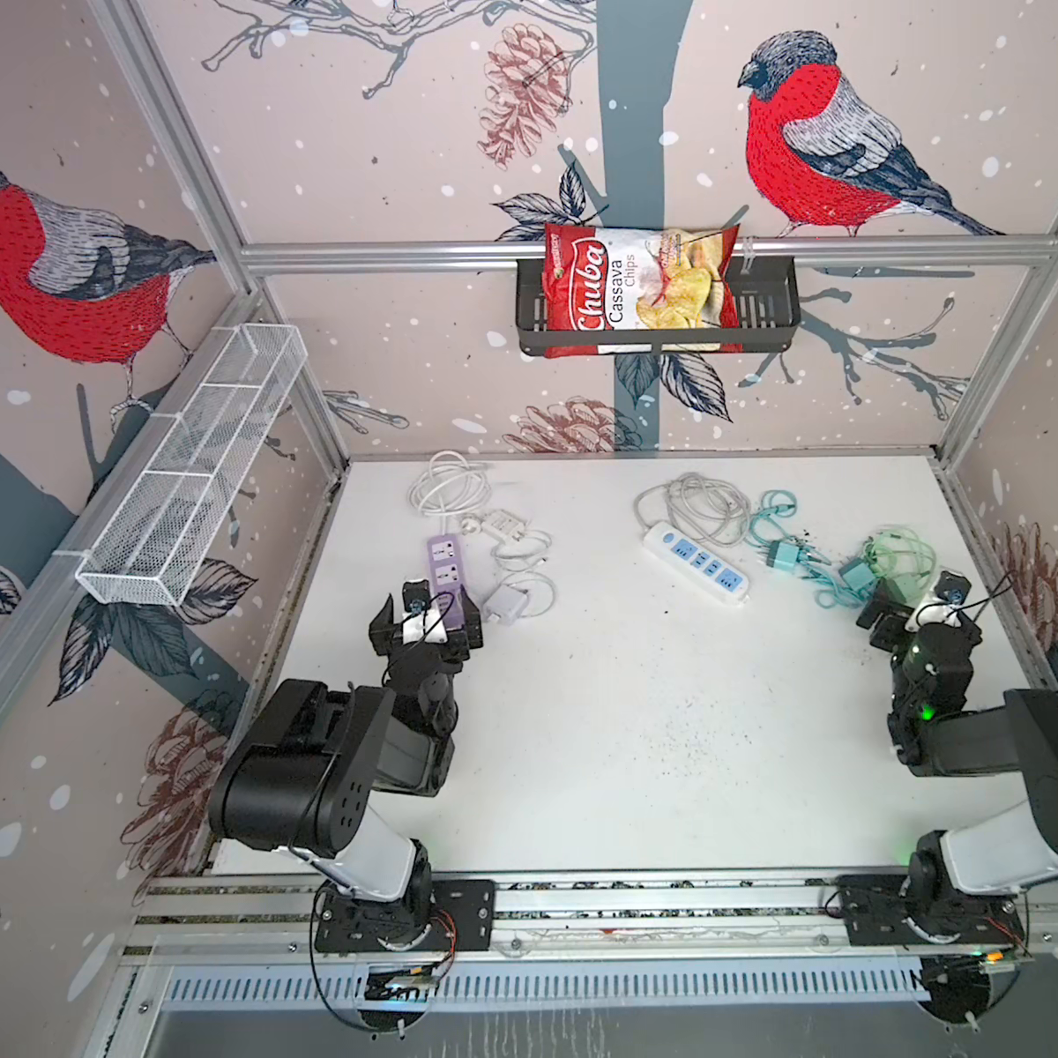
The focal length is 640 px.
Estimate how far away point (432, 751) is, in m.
0.688
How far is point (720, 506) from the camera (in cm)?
115.3
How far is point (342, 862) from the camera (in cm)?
52.1
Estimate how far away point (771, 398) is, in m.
1.213
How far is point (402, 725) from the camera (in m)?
0.620
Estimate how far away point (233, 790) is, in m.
0.455
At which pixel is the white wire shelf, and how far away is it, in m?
(157, 535), 0.724 m
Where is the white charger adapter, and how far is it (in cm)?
(504, 521), 111.1 cm
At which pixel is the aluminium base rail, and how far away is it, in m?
(202, 946), 0.735 m
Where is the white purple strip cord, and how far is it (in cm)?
(457, 487), 118.7 cm
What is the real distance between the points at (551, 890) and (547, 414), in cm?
79.1
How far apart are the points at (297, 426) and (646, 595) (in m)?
0.711
